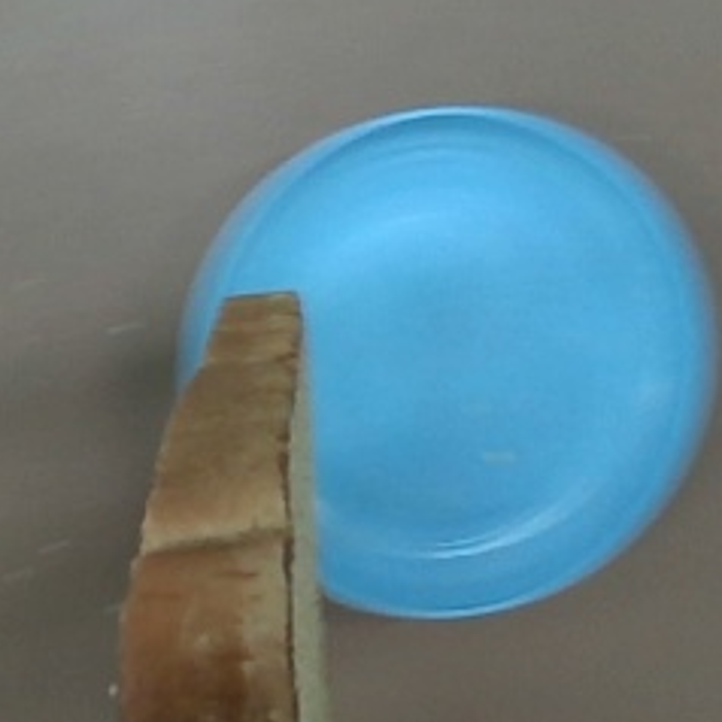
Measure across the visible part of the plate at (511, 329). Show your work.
Real size ~ 20.1 cm
Opposite edges: (325, 140), (608, 560)
Size in the image = sqrt((608 - 325)**2 + (560 - 140)**2) = 506 px
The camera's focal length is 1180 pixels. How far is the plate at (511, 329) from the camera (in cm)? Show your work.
Distance from the camera = focal length * real size / size in the image = 1180 * 20.1 / 506 = 46.9 cm
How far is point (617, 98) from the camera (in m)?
0.460
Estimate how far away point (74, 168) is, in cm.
44.6
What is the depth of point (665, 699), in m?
0.508
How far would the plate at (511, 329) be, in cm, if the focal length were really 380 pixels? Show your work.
Distance from the camera = focal length * real size / size in the image = 380 * 20.1 / 506 = 15.1 cm
